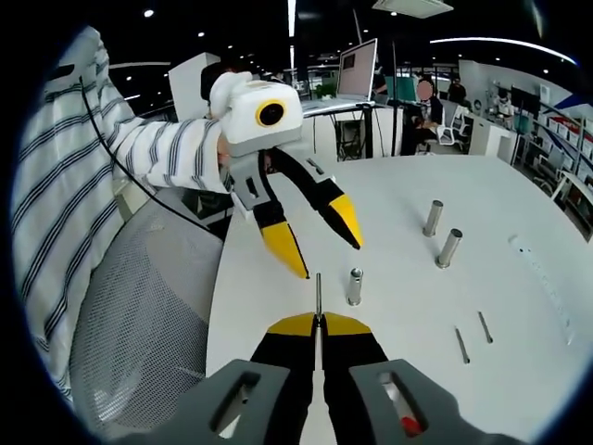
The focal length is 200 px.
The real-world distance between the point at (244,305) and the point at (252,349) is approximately 6.8 centimeters.
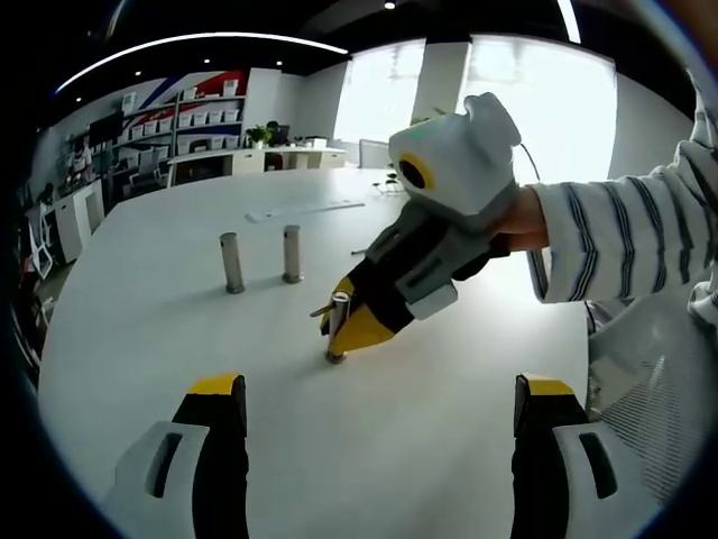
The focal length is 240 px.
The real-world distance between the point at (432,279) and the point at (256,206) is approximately 48.4 centimeters.
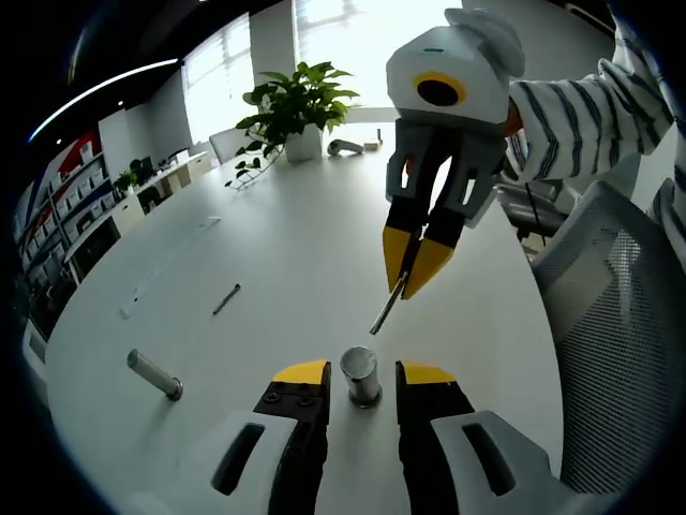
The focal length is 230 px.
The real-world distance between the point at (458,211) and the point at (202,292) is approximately 31.1 centimeters.
